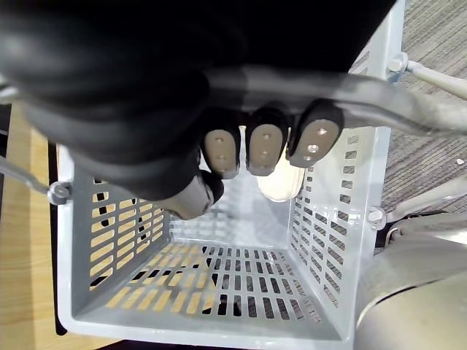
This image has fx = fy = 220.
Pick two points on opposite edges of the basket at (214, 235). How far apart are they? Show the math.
True size ≈ 25.3 cm
Edge pixels: (58, 234), (374, 238)
Size in pixels = √((374 - 58)² + (238 - 234)²) = 316 px
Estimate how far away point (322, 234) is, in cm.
23.9
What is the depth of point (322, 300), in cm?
22.2
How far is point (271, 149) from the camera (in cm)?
8.7
